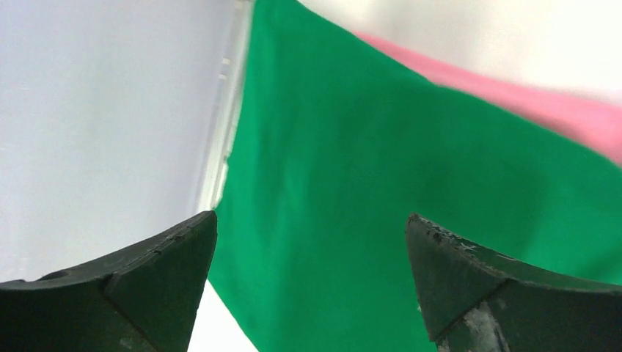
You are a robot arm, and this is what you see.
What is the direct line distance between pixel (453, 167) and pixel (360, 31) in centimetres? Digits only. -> 11.6
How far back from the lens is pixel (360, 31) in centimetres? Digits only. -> 22.6
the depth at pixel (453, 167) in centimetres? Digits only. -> 18.4
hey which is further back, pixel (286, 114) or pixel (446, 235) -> pixel (286, 114)
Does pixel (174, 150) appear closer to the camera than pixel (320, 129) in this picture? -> No.
